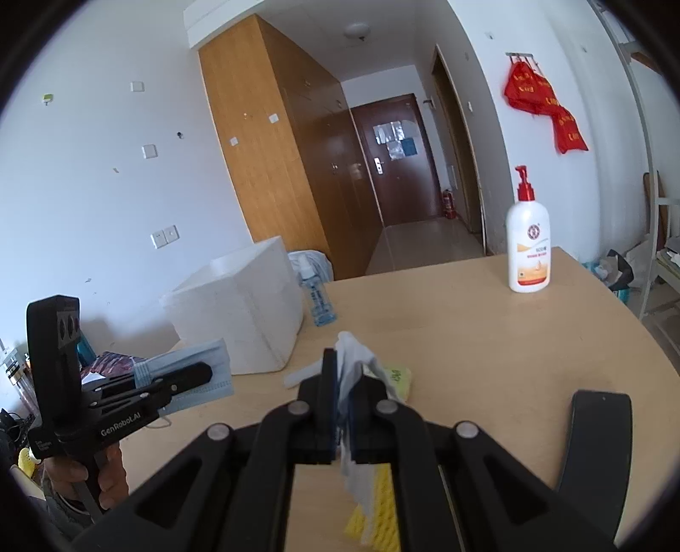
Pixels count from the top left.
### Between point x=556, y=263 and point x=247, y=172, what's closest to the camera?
point x=556, y=263

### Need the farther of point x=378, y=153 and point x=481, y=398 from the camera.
point x=378, y=153

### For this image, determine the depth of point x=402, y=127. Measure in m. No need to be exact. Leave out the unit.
3.3

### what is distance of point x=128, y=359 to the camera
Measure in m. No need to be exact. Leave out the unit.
0.6

